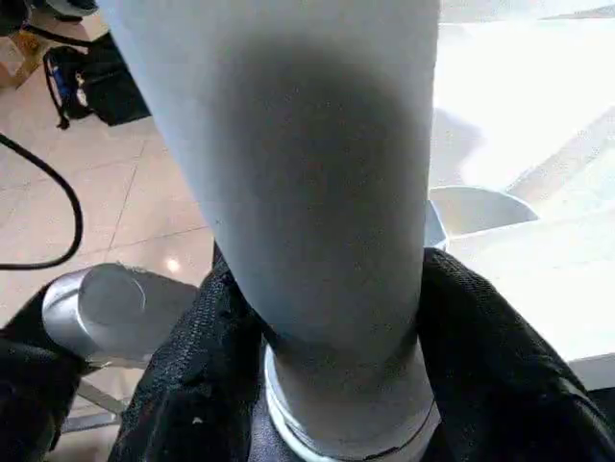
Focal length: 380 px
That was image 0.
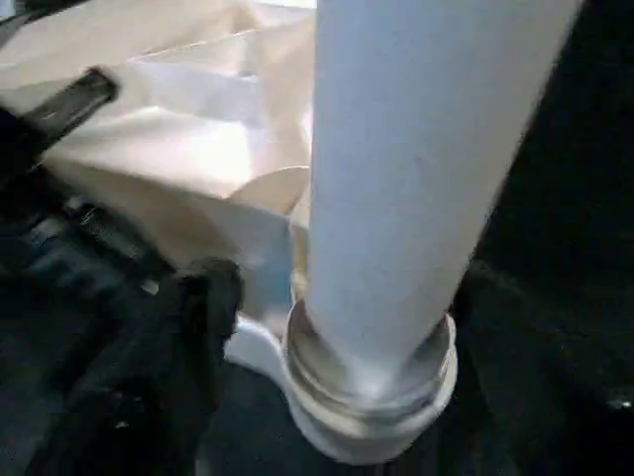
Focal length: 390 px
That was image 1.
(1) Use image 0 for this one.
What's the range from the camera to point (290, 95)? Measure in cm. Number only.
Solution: 4.8
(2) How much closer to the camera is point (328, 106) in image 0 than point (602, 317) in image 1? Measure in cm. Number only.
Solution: 17.0
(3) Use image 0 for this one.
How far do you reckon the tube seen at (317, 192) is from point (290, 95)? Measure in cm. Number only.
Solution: 1.5
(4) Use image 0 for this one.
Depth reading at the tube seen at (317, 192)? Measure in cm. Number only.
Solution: 5.7
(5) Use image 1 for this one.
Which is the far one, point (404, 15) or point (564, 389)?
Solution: point (564, 389)
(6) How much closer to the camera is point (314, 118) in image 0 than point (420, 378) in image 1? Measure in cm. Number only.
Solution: 3.3
